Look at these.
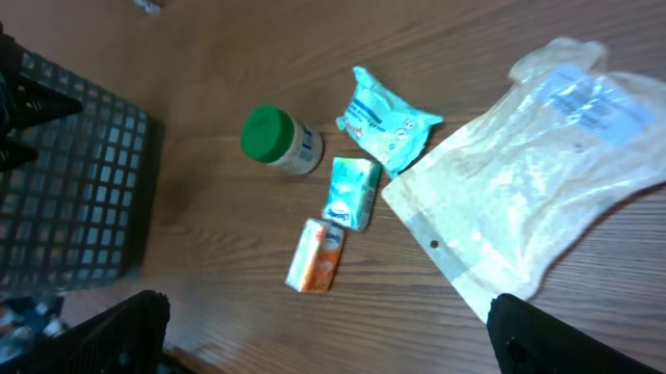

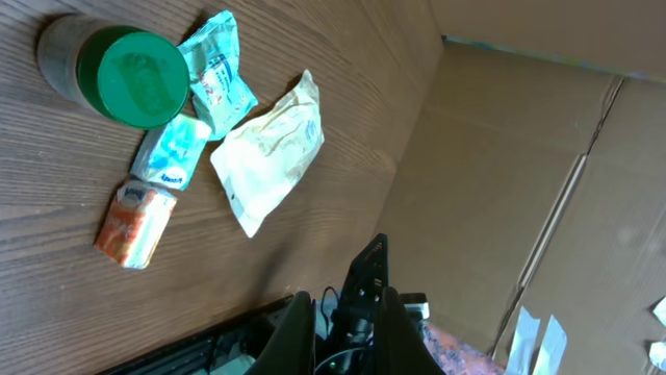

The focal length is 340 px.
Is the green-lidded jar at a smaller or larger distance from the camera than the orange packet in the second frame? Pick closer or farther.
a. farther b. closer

b. closer

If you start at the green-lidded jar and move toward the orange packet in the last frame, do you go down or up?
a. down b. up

a. down

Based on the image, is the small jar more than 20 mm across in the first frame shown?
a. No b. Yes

b. Yes

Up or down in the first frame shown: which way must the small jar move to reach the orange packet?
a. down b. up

a. down

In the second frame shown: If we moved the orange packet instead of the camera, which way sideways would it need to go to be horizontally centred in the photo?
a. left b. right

b. right

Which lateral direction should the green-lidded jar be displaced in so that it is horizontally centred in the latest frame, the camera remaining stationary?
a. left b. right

b. right

